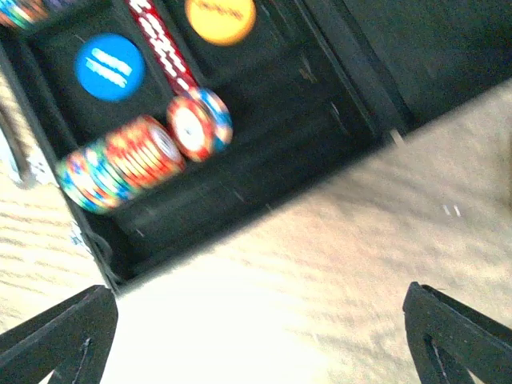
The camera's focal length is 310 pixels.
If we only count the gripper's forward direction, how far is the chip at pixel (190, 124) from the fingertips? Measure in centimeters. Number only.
13.2
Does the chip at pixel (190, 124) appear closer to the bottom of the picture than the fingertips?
no
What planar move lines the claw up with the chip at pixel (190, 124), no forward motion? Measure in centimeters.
left by 4.5, then up by 2.5
